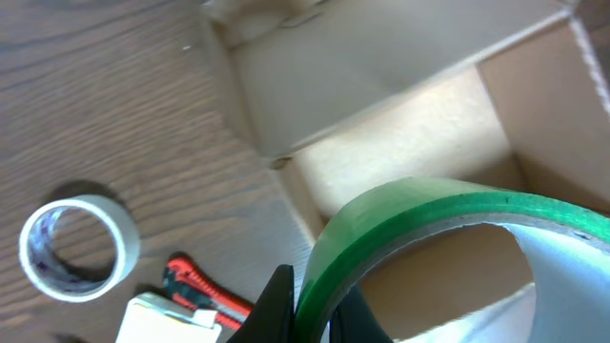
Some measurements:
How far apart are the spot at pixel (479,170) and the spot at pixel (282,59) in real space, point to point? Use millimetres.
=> approx 204 mm
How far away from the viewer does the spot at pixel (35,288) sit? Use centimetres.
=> 28.4 cm from the camera.
